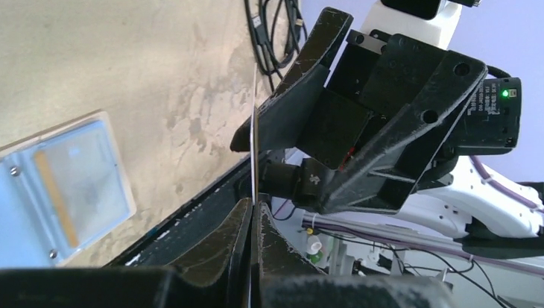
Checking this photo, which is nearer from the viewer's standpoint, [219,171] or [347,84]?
[347,84]

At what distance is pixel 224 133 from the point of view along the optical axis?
459 millimetres

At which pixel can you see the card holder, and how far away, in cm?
(38,195), 22.4 cm

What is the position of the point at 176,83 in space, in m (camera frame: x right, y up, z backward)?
(-0.104, 0.077, -0.347)

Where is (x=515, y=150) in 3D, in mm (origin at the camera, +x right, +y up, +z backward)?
(499, 8, -653)

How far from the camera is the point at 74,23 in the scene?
233 millimetres

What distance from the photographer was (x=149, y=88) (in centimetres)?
31.2

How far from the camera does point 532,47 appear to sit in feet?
1.94

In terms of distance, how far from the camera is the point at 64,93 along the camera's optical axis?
0.23 metres

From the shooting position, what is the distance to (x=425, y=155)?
0.627 feet

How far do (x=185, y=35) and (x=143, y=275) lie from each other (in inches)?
14.08

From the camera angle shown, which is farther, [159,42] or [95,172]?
[159,42]

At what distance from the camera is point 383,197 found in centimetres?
20.0

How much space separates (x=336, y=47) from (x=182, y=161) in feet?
0.78

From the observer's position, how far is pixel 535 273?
0.68 metres

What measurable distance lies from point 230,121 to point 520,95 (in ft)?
1.11

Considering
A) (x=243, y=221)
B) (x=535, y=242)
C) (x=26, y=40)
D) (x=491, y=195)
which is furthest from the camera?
(x=535, y=242)

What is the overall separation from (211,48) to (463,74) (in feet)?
0.98
